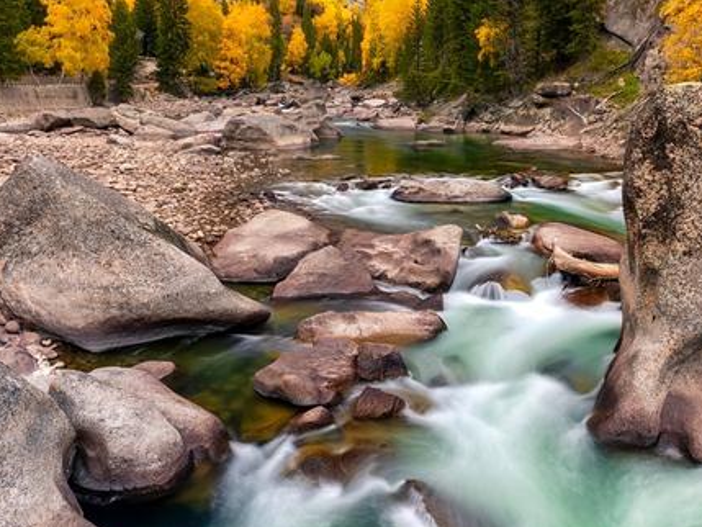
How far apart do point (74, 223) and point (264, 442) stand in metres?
4.96

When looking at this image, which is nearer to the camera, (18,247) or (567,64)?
(18,247)

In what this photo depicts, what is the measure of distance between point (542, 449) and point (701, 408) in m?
2.11

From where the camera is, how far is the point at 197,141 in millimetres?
35048

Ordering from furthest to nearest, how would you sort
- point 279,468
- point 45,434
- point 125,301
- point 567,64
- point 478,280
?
point 567,64 → point 478,280 → point 125,301 → point 279,468 → point 45,434

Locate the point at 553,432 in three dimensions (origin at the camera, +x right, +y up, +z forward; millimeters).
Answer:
(2893, -2412, 7810)

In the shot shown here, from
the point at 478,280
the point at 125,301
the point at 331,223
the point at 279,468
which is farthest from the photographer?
the point at 331,223

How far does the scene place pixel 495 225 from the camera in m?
16.9

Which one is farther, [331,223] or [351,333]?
[331,223]

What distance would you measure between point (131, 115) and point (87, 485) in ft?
150

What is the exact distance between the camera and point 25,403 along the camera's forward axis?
19.3 feet

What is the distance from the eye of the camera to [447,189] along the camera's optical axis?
67.4ft

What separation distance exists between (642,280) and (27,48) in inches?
2407

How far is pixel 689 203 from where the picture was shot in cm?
666

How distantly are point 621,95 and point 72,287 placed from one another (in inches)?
1517

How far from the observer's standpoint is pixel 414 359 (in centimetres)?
960

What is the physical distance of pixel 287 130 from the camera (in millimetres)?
36529

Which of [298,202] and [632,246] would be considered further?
[298,202]

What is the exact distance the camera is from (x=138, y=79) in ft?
271

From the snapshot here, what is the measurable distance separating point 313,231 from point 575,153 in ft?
78.4

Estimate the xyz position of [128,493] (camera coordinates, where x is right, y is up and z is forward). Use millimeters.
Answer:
(-2483, -2599, 6633)

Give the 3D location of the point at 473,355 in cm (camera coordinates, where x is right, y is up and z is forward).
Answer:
(218, -163, 989)

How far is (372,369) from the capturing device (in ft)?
28.7
